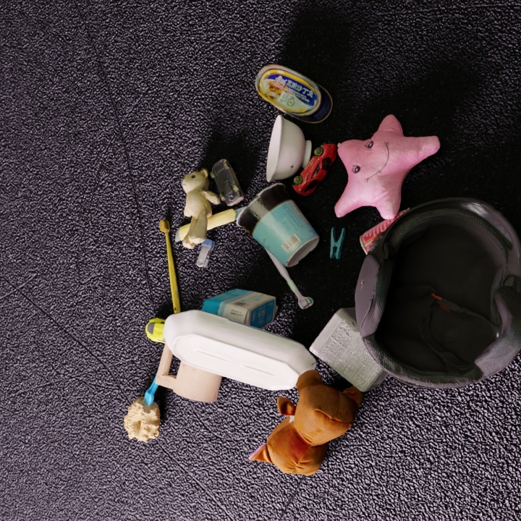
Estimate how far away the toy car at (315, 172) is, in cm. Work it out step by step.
Edges: (334, 143), (298, 193)
True span ≈ 10.9 cm
Apparent span = √((334 - 298)² + (193 - 143)²) = 62 px
Focal length ≈ 660 px
Depth = focal length · true span / apparent span = 660 · 10.9 / 62 = 116.0 cm
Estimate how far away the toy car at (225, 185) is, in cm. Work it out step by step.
Edges: (217, 161), (236, 204)
True span ≈ 9.0 cm
Apparent span = √((236 - 217)² + (204 - 161)²) = 47 px
Depth = focal length · true span / apparent span = 660 · 9.0 / 47 = 126.4 cm
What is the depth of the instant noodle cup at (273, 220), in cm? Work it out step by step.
Edges: (255, 195), (311, 251)
True span ≈ 13.9 cm
Apparent span = √((311 - 255)² + (251 - 195)²) = 79 px
Depth = focal length · true span / apparent span = 660 · 13.9 / 79 = 116.1 cm
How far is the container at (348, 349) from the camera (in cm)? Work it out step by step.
Edges: (325, 325), (387, 374)
True span ≈ 12.9 cm
Apparent span = √((387 - 325)² + (374 - 325)²) = 79 px
Depth = focal length · true span / apparent span = 660 · 12.9 / 79 = 107.8 cm
